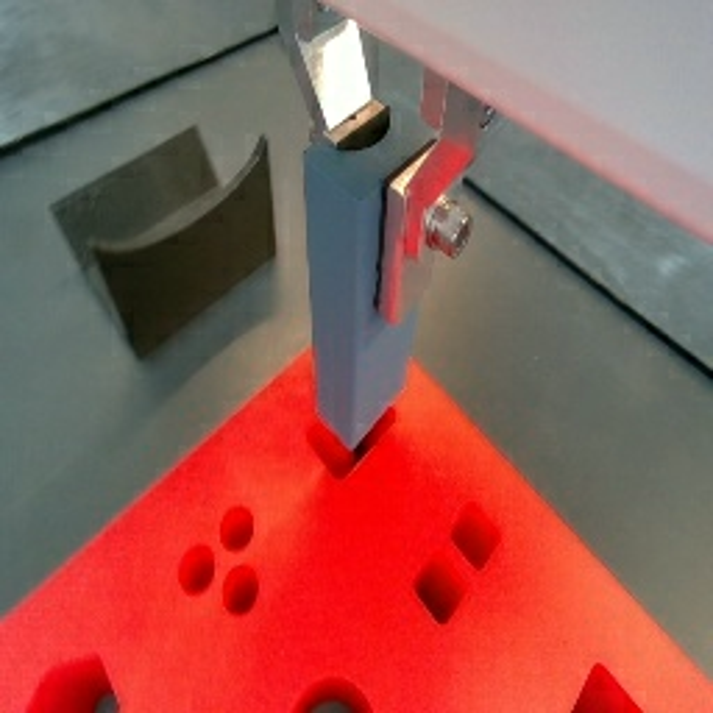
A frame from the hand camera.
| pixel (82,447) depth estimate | 25.8 cm. |
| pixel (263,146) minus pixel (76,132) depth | -12.0 cm. |
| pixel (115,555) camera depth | 18.2 cm. |
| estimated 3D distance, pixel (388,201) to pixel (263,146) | 18.6 cm. |
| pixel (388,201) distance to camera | 12.4 cm. |
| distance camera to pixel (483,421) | 27.9 cm. |
